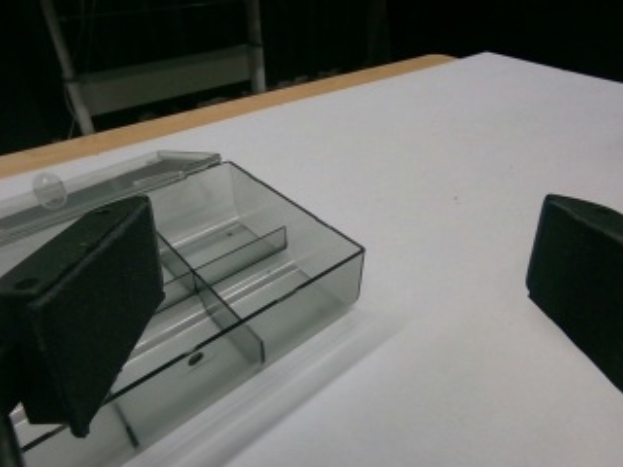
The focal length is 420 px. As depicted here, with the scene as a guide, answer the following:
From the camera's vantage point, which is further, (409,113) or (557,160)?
(409,113)

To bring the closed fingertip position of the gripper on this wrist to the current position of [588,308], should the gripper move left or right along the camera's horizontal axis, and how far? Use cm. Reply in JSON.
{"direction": "right", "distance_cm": 4.1}

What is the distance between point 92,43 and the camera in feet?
5.260

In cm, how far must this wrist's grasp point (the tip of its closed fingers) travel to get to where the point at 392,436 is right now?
10.5

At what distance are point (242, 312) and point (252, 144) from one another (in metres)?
0.220

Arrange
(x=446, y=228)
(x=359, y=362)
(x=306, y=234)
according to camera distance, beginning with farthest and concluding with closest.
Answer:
1. (x=446, y=228)
2. (x=306, y=234)
3. (x=359, y=362)

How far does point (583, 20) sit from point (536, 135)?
942mm

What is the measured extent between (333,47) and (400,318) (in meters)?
2.221

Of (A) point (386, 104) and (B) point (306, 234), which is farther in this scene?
(A) point (386, 104)

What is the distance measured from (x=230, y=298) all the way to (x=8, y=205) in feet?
0.682

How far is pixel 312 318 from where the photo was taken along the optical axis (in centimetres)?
20.2

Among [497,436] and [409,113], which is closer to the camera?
[497,436]

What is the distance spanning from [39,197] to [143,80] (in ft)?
5.273

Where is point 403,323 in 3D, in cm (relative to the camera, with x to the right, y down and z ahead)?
(4.9, 4.8, 22.4)

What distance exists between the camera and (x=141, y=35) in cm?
169.3

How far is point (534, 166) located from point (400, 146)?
11.8 cm

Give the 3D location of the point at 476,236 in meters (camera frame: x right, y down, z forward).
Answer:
(0.112, 0.002, 0.286)

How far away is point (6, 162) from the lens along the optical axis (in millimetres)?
418

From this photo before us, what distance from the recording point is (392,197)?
32.7cm

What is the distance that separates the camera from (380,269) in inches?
10.23

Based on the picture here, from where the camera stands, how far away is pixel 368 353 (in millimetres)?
208

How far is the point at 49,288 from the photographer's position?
6.1 centimetres

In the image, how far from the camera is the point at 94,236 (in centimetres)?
7.5

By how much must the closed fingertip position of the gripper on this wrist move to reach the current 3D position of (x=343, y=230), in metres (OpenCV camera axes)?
(0.011, -0.004, 0.182)

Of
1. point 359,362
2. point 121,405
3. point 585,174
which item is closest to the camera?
point 121,405

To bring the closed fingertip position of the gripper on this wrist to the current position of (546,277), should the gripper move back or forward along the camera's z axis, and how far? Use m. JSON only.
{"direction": "back", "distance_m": 0.022}

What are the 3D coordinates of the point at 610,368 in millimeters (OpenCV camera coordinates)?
(54, 24, 75)
